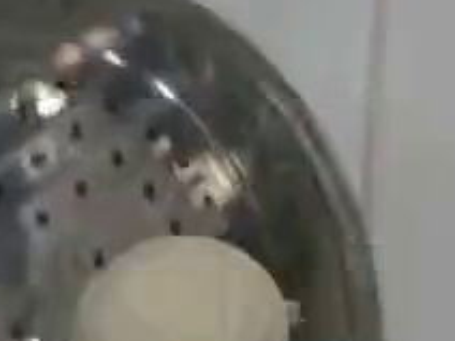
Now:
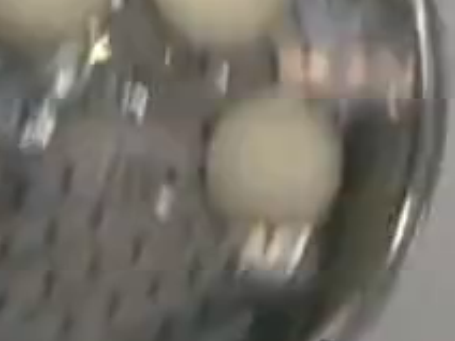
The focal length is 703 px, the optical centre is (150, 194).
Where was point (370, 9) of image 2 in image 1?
[251, 138]
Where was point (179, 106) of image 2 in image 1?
hidden
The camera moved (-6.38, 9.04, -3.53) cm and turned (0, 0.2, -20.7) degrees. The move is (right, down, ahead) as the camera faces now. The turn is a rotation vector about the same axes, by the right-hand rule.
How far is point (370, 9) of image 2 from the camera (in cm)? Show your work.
Match in image 1: (251, 138)
Lens distortion: small
With the camera's turn undone = (251, 138) rotated by (0, -0.2, 20.7) degrees = (262, 177)
Parallax in y = 177 − 9 = 168 px
Pixels from centre = 177 − 194 = -17 px
Depth = (focal length × move down − pixels from centre × move ahead) / parallax = (703 × 9.04 − (-17) × (-3.53)) / 168 = (6355.12 − 60.01) / 168 = 6295.11 / 168 = 37.5 cm
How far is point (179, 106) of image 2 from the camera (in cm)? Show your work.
Match in image 1: hidden, so can't triangulate
Depth by eye ≈ 36.7 cm
